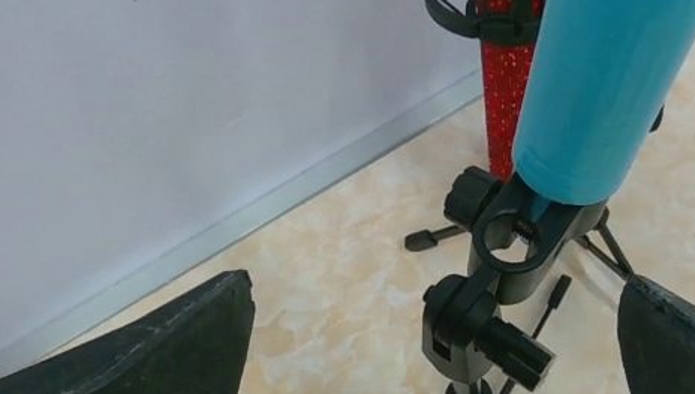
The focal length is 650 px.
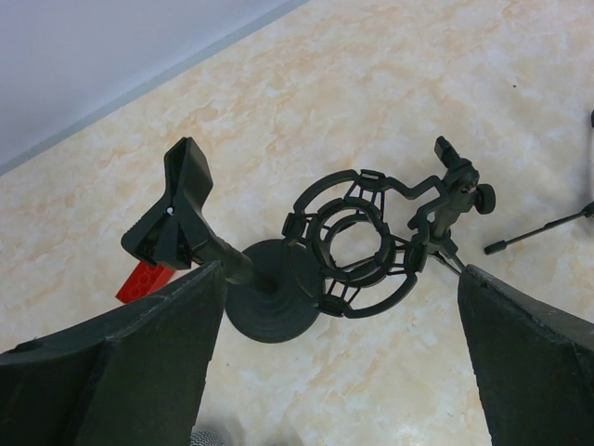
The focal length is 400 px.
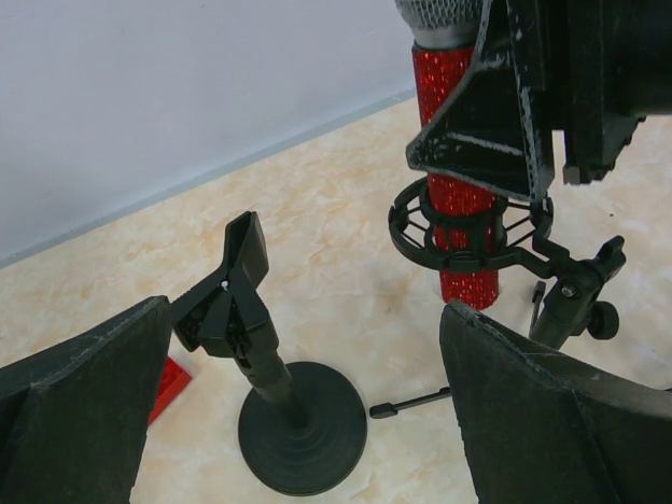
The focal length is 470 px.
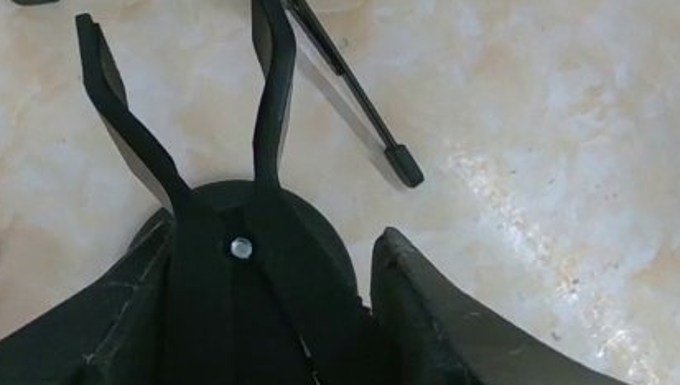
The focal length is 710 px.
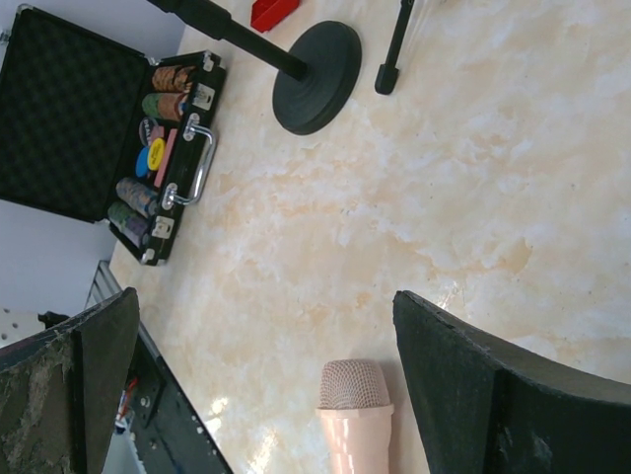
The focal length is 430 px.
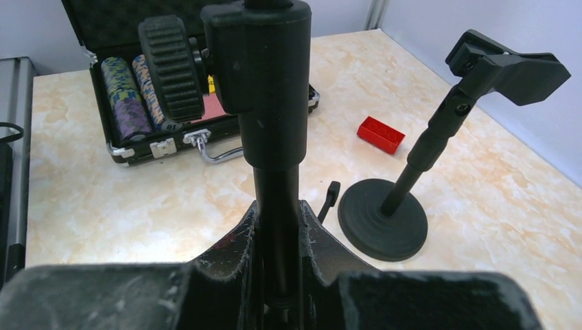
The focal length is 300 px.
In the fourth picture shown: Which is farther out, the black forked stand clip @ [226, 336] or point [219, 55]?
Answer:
Point [219, 55].
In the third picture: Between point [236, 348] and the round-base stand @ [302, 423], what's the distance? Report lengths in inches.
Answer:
7.5 inches.
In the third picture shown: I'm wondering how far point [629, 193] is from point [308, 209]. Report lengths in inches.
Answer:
13.3 inches.
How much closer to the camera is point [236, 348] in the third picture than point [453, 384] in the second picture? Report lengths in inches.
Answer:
6.3 inches.
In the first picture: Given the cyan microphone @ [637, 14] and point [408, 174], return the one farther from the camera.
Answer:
Point [408, 174].
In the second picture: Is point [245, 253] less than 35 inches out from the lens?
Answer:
Yes.
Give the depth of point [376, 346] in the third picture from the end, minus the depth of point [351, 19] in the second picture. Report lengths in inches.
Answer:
-16.6 inches.
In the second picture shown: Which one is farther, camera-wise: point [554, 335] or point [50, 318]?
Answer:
Point [50, 318].
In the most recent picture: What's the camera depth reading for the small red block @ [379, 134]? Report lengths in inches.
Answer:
17.5 inches.
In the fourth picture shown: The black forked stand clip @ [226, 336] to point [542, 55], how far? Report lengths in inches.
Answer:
11.8 inches.
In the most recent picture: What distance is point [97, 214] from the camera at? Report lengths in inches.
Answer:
13.1 inches.
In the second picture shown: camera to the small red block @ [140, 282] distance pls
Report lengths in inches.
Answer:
17.8 inches.
